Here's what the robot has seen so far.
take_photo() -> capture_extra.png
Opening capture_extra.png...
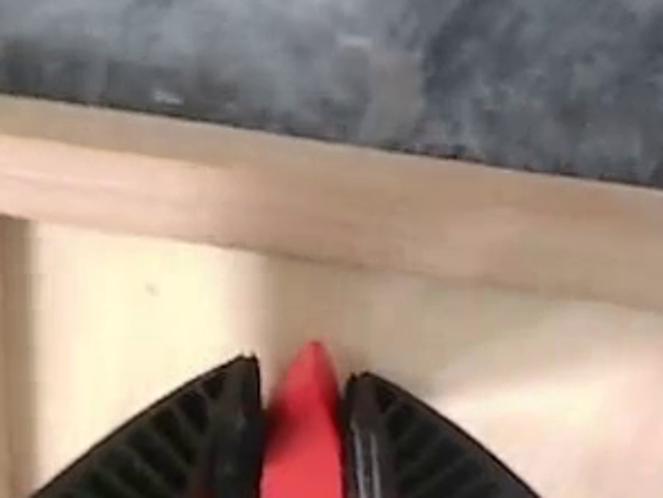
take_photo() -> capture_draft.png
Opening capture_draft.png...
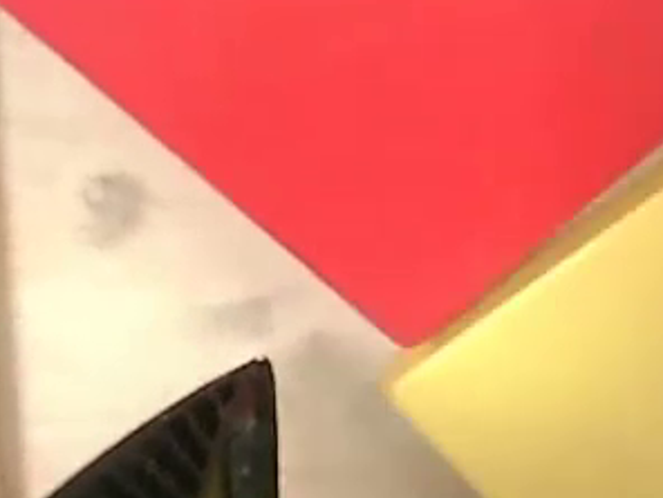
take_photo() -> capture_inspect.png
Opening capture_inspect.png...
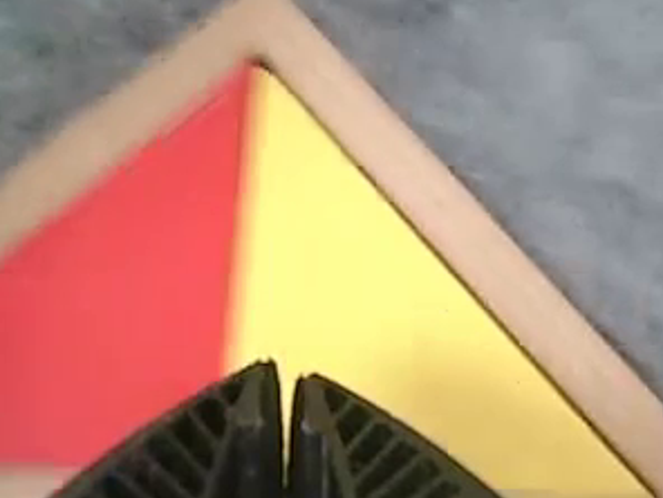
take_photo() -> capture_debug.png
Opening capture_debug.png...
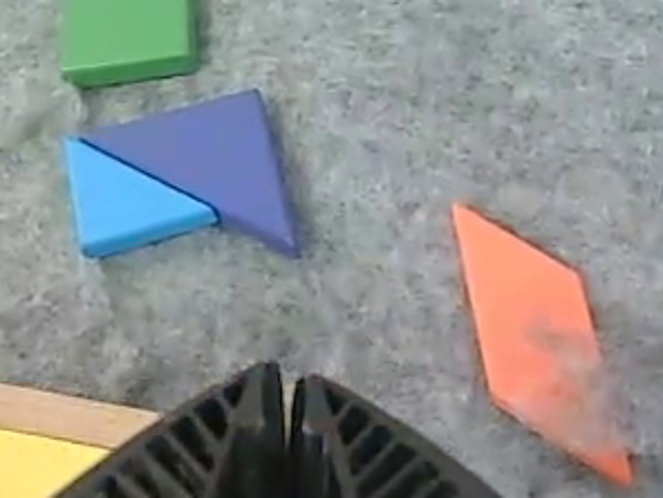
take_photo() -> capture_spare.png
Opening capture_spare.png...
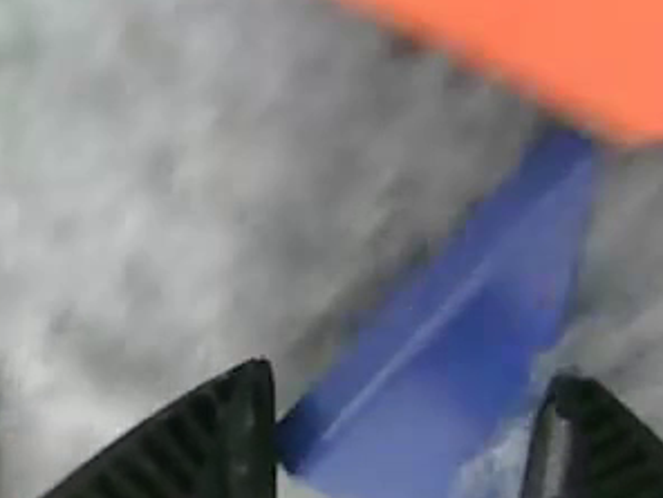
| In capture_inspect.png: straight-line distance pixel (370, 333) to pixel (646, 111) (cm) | 6.5 |
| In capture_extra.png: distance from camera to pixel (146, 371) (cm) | 13.1 |
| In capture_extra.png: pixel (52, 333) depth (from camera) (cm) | 12.8 |
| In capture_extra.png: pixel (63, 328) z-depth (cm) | 12.8 |
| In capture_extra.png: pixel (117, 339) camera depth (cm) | 12.8 |
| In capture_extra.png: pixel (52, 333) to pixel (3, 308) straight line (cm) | 0.7 |
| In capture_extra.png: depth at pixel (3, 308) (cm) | 12.5 |
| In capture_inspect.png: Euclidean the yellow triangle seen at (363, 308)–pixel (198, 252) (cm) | 2.9 |
